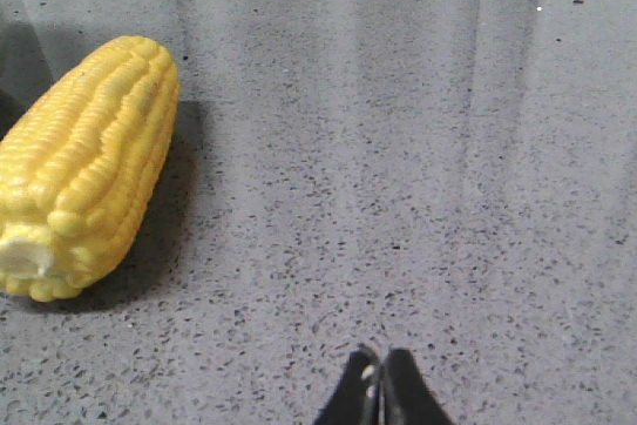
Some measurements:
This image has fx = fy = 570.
alignment move for the yellow corn cob?
Options: 3.5 inches left / 1.1 inches up | 3.5 inches right / 1.1 inches up | 3.5 inches left / 1.1 inches down | 3.5 inches right / 1.1 inches down
=> 3.5 inches left / 1.1 inches up
if the hand moves 2 inches straight ahead, does it still fall short of the yellow corn cob
Options: No | Yes
=> Yes
